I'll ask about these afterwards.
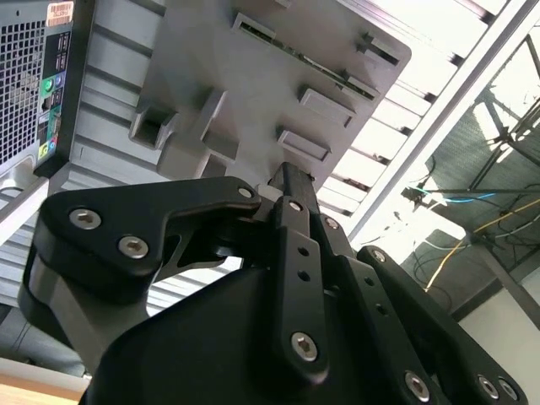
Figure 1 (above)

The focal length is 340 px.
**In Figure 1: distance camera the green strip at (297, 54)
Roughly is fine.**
About 308 millimetres from the camera.

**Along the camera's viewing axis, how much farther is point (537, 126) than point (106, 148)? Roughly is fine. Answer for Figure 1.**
I'd say 831 millimetres.

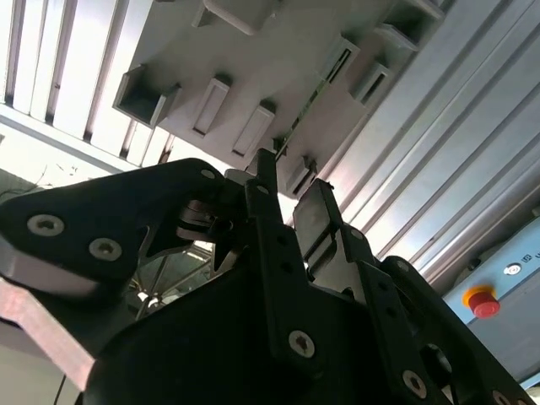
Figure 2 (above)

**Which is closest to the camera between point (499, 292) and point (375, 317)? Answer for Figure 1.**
Pretty sure it's point (375, 317).

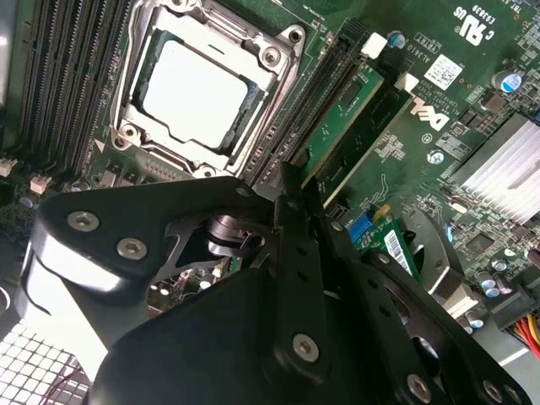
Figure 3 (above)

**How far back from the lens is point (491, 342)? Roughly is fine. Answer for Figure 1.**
Point (491, 342) sits about 1536 millimetres away.

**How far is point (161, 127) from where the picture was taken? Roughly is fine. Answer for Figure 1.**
The depth is 311 millimetres.

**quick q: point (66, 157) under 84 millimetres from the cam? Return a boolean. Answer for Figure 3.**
false

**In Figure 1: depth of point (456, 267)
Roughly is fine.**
Depth: 1544 millimetres.

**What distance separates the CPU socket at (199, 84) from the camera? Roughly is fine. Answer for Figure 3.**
The depth is 158 millimetres.

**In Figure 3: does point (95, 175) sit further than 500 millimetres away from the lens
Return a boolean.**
false

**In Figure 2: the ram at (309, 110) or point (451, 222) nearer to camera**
The ram at (309, 110), by the look of it.

